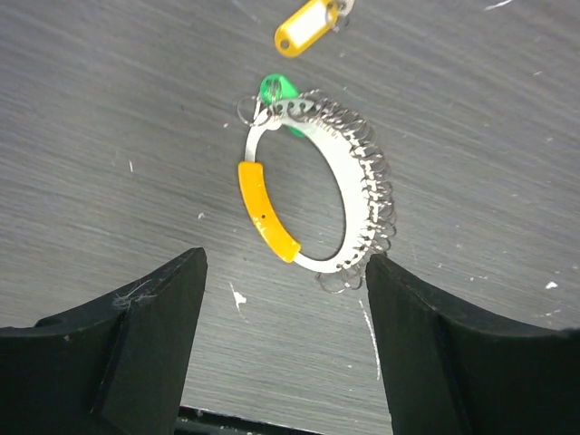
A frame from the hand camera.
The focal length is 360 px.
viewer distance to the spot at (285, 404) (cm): 29
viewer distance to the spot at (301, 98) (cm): 25
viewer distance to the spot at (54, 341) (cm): 5
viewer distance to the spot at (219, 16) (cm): 23
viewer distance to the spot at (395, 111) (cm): 26
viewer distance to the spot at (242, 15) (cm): 23
